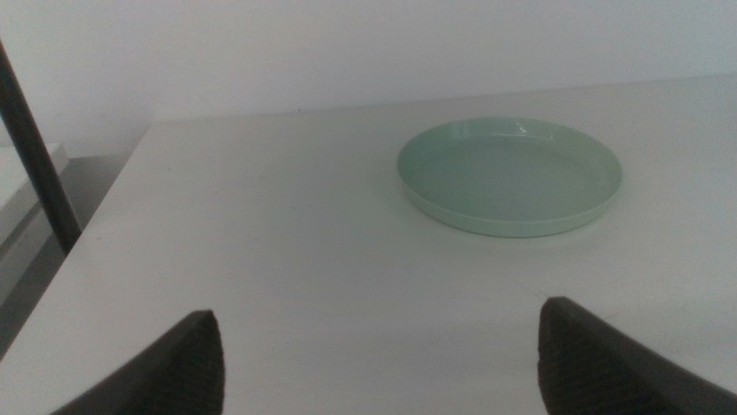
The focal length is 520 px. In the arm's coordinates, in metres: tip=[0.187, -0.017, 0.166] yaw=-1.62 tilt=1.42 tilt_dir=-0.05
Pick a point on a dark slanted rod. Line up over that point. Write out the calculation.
Dark slanted rod: pixel (33, 150)
Spot straight below the gripper: below the image
Gap right in the image ~ -0.255 m
Gap up in the image ~ 0.280 m
Image right, in the arm's axes = (cos(yaw), sin(yaw)) = (cos(-1.62), sin(-1.62)) = (-0.049, -0.999)
Image up, in the arm's axes = (-sin(yaw), cos(yaw)) = (0.999, -0.049)
Move = gap right * image right + gap up * image up = -0.255 * (-0.049, -0.999) + 0.280 * (0.999, -0.049) = (0.292, 0.241) m
New position = tip + move = (0.187, -0.017) + (0.292, 0.241) = (0.479, 0.224) m
Distance to move = sqrt(0.292**2 + 0.241**2) = 0.379 m
Lined up already (within 0.02 m)? 0.379 >= 0.02, so no
